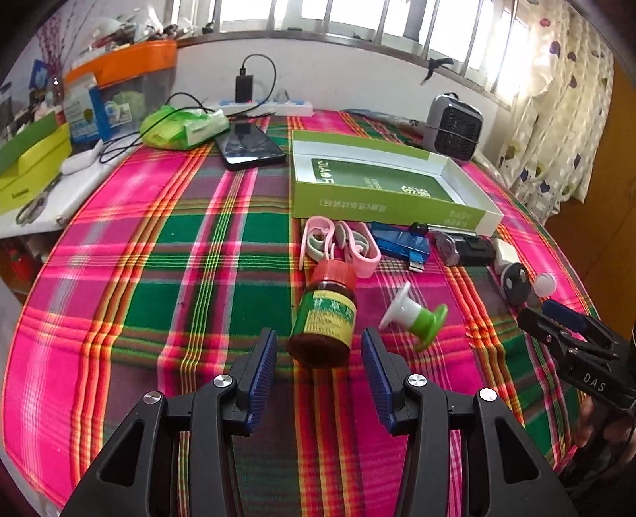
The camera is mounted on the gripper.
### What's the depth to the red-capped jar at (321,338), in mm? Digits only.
107

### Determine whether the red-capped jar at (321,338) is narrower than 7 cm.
yes

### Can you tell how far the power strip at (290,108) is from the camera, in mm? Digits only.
438

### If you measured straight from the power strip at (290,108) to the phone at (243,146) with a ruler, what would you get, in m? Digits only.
0.241

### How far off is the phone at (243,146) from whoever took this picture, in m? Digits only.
0.283

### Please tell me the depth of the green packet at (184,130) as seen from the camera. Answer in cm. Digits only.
25.5

